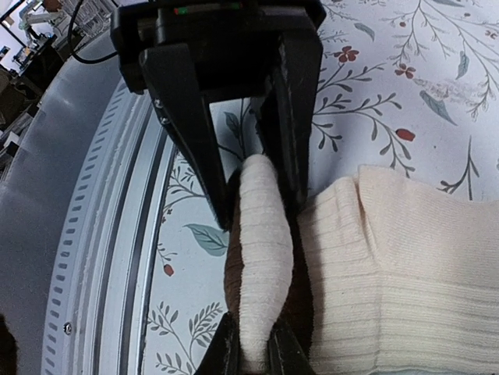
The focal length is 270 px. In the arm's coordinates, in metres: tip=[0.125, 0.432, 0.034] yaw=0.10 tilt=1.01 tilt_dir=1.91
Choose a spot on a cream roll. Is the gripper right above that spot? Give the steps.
Cream roll: pixel (263, 250)
Going straight down, the gripper lands at: (254, 322)
Offset right in the image ≈ 0.010 m
Offset up in the image ≈ 0.024 m
Image right, in the arm's axes = (cos(yaw), sin(yaw)) = (cos(0.10), sin(0.10)) = (0.995, 0.100)
Image up, in the arm's axes = (-sin(yaw), cos(yaw)) = (-0.100, 0.995)
Move = offset right * image right + offset up * image up = 0.010 * (0.995, 0.100) + 0.024 * (-0.100, 0.995) = (0.008, 0.025) m
Goal = tip + move = (0.125, 0.432) + (0.008, 0.025) = (0.133, 0.457) m
Length of the move = sqrt(0.008^2 + 0.025^2) = 0.026 m
Lined up (within 0.02 m)? 0.026 >= 0.02, so no
